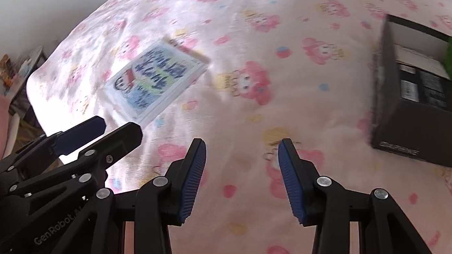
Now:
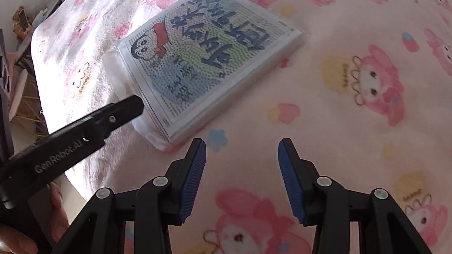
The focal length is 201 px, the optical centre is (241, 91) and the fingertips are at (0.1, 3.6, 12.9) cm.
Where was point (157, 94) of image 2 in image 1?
[130, 106]
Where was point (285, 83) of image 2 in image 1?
[193, 92]
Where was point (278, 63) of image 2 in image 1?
[192, 82]
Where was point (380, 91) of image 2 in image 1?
[250, 86]
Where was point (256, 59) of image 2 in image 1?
[177, 82]
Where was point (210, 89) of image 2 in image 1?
[155, 100]
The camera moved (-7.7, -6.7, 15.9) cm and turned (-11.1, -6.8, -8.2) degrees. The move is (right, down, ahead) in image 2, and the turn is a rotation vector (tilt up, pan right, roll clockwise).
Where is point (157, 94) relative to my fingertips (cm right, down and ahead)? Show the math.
Match in image 1: (130, 106)
Lens distortion: significant, but it mostly cancels in the depth
Without the rotation = (130, 106) rotated by (11.1, 6.8, 8.2) degrees = (160, 54)
Parallax in y = 54 − 94 = -40 px
Pixels from centre = 54 − 91 = -37 px
Depth = (focal length × move down − pixels from centre × move ahead) / parallax = (201 × (-6.7) − (-37) × 15.9) / (-40) = (-1346.7 − (-588.3)) / (-40) = -758.4 / (-40) = 19.0 cm
Right of the camera ≈ -8.5 cm
Down from the camera ≈ 0.3 cm
Offset = (right, down, depth) − fingertips = (-8.5, 0.3, 19.0) − (0.1, 3.6, 12.9) = (-8.6, -3.3, 6.1) cm
Between the fingers? no
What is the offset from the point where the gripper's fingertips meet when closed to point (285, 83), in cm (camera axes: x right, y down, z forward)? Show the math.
Match in image 1: (193, 92)
Lens distortion: small
Without the rotation = (193, 92) rotated by (11.1, 6.8, 8.2) degrees = (220, 48)
Parallax in x = 220 − 285 = -65 px
Pixels from centre = 220 − 241 = -21 px
Depth = (focal length × move right − pixels from centre × move ahead) / parallax = (201 × (-7.7) − (-21) × 15.9) / (-65) = (-1547.7 − (-333.9)) / (-65) = -1213.8 / (-65) = 18.7 cm
Right of the camera ≈ 4.3 cm
Down from the camera ≈ -0.8 cm
Offset = (right, down, depth) − fingertips = (4.3, -0.8, 18.7) − (0.1, 3.6, 12.9) = (4.2, -4.4, 5.8) cm
Between the fingers? no
